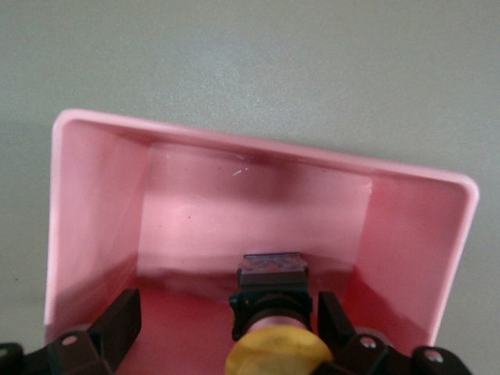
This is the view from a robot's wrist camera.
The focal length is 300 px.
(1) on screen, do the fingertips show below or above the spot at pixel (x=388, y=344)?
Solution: above
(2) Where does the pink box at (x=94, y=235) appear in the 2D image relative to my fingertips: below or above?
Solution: above
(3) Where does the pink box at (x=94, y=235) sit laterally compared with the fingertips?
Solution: left 55 millimetres
